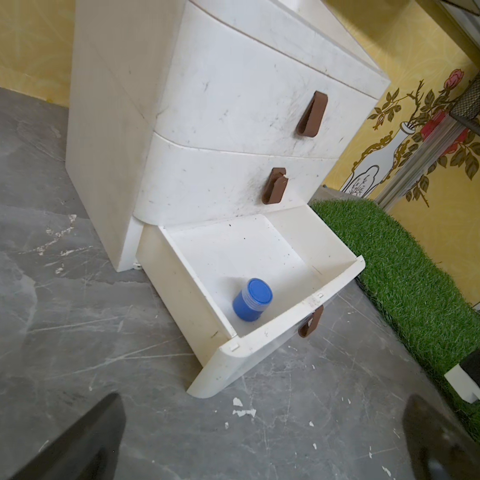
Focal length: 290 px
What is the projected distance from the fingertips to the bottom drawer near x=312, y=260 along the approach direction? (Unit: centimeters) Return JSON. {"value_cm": 32.2}
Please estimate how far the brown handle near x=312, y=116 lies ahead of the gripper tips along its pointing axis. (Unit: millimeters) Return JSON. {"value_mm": 209}
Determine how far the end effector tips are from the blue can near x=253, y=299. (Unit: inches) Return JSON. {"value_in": 8.2}
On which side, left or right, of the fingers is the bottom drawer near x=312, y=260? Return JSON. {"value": "right"}
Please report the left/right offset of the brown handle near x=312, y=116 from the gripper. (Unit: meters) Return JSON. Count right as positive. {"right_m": 0.046}
